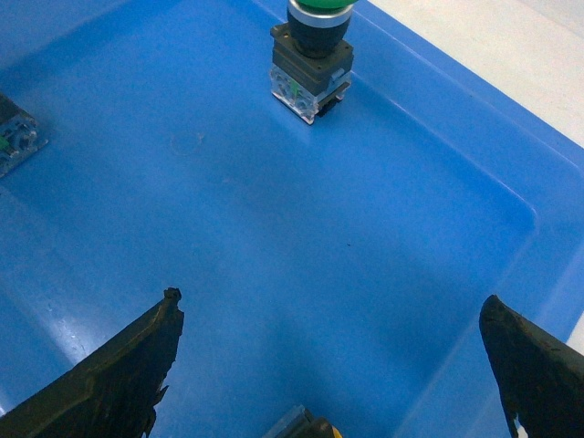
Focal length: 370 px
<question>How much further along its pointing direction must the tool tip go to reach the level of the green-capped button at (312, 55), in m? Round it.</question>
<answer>The green-capped button at (312, 55) is 0.11 m ahead.</answer>
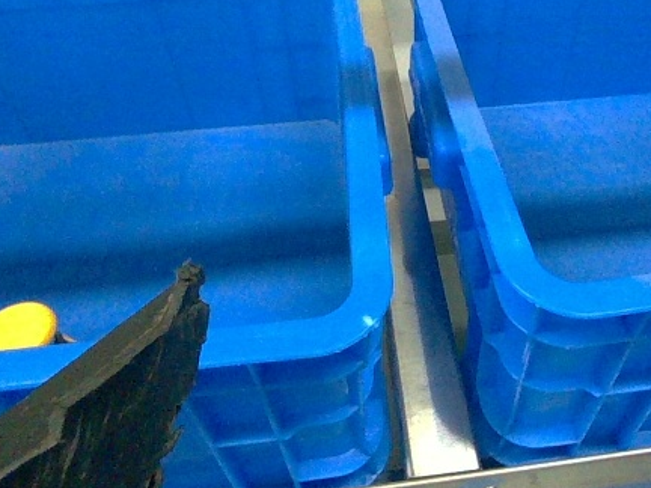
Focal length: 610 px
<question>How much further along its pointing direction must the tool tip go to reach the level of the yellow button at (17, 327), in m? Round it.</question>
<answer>The yellow button at (17, 327) is 0.14 m ahead.</answer>
